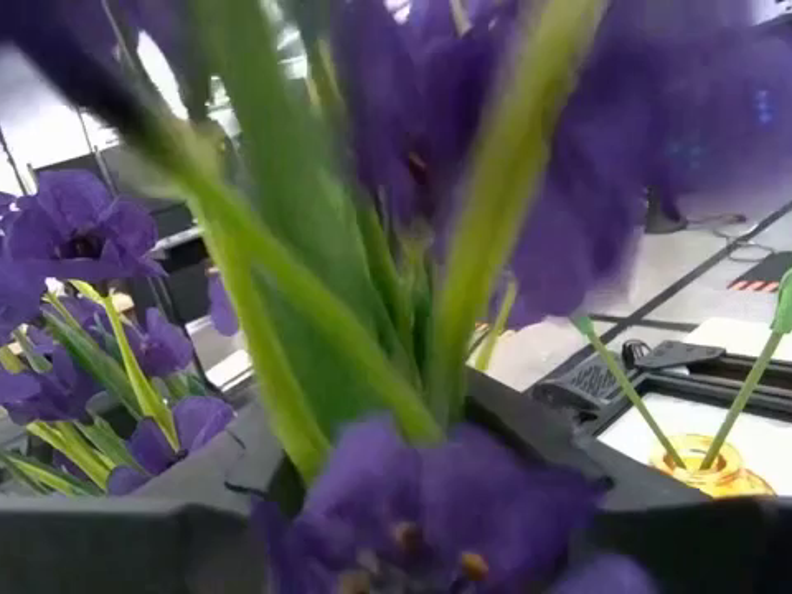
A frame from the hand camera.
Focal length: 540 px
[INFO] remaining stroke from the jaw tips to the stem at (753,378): 15.3 cm
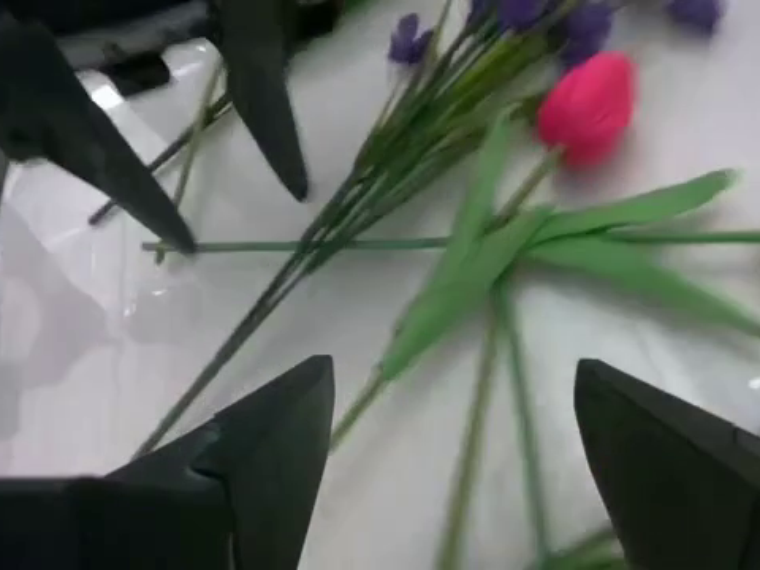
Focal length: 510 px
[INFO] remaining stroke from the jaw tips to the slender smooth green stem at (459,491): 4.9 cm
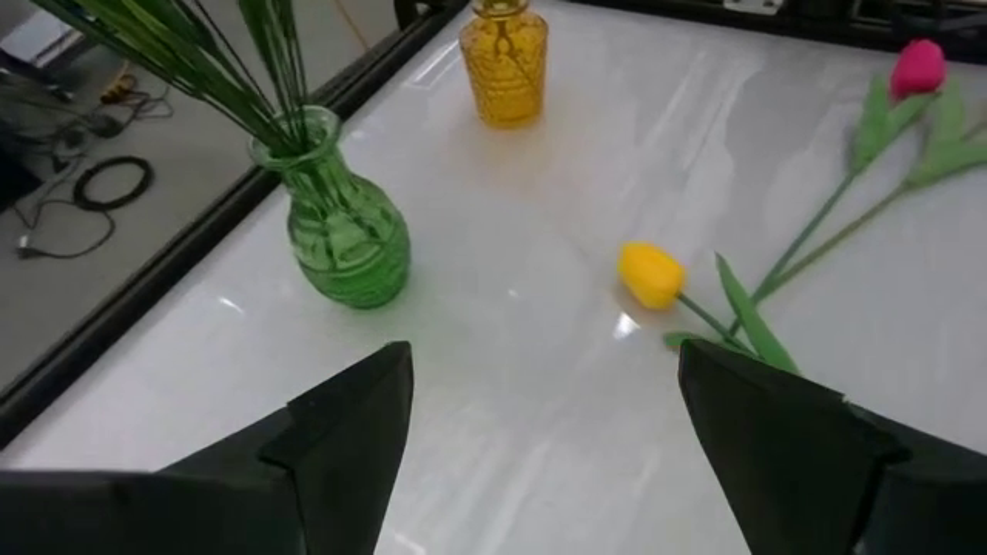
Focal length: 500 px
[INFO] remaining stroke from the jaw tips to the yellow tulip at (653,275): 20.0 cm
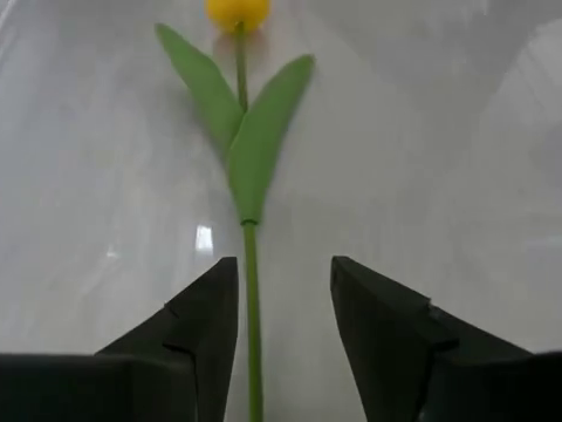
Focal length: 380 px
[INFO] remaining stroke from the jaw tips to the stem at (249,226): 4.7 cm
